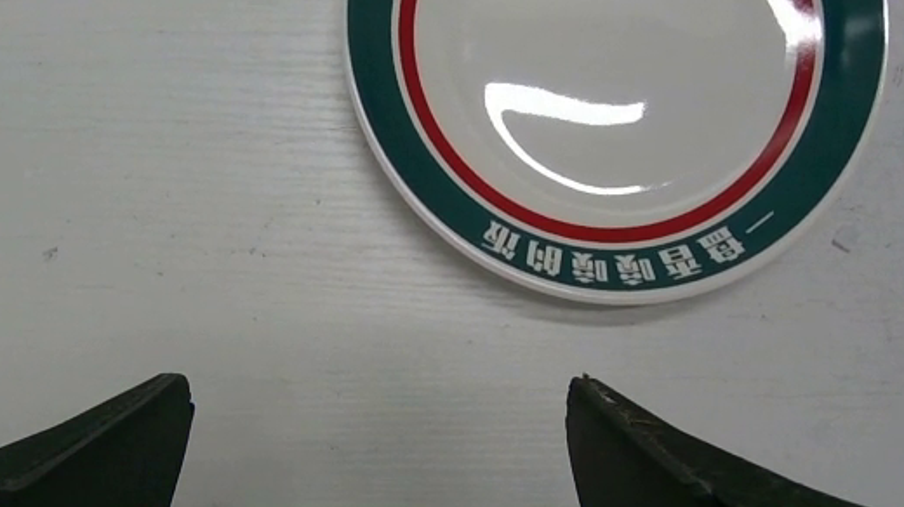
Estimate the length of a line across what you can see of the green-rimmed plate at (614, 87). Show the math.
Physical size ≈ 17.3 cm
Opposite edges: (355, 98), (877, 98)
Size in the image = 877 − 355 = 522 px
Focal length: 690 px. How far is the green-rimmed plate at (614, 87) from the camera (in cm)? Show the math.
Depth = focal length × physical size / size in the image = 690 × 17.3 / 522 = 22.9 cm
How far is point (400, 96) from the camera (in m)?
0.225
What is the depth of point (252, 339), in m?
0.231
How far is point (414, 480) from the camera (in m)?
0.231
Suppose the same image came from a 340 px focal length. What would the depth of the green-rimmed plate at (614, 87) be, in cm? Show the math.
Depth = focal length × physical size / size in the image = 340 × 17.3 / 522 = 11.3 cm
